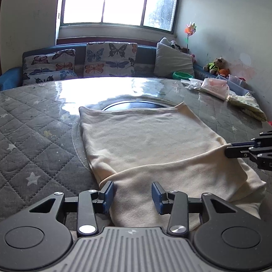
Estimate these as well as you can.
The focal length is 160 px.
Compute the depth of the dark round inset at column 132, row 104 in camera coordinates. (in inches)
Somewhere near 15.7 inches.

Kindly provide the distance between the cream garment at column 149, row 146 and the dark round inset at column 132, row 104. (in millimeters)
Close to 167 millimeters.

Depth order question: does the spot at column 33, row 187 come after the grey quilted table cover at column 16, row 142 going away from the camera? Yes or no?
no

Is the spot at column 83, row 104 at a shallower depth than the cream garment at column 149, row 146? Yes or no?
no

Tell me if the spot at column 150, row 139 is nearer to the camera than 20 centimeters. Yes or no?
no

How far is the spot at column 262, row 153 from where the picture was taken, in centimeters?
It's about 15.4 centimeters away.

